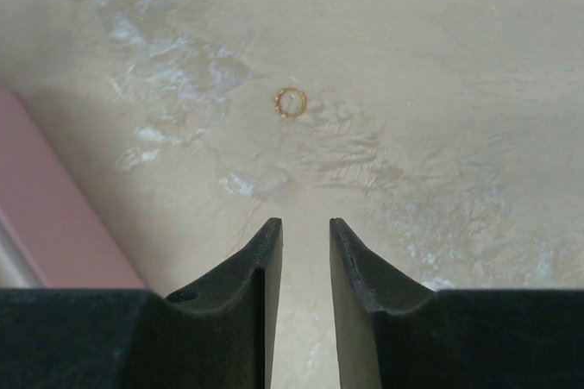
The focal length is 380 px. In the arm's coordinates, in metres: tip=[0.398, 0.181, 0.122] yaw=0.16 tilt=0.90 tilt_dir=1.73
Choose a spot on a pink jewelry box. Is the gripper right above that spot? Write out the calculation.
Pink jewelry box: pixel (23, 237)
Where the gripper would land: (307, 210)
Gap right in the image ≈ -0.143 m
Gap up in the image ≈ -0.009 m
Image right, in the arm's axes = (cos(yaw), sin(yaw)) = (cos(0.16), sin(0.16)) = (0.987, 0.159)
Image up, in the arm's axes = (-sin(yaw), cos(yaw)) = (-0.159, 0.987)
Move = gap right × image right + gap up × image up = -0.143 × (0.987, 0.159) + (-0.009) × (-0.159, 0.987) = (-0.140, -0.032) m
Target = tip + move = (0.398, 0.181) + (-0.140, -0.032) = (0.258, 0.149) m
Length of the move = √((-0.140)² + (-0.032)²) = 0.144 m
Lined up (within 0.02 m)? 0.144 ≥ 0.02, so no
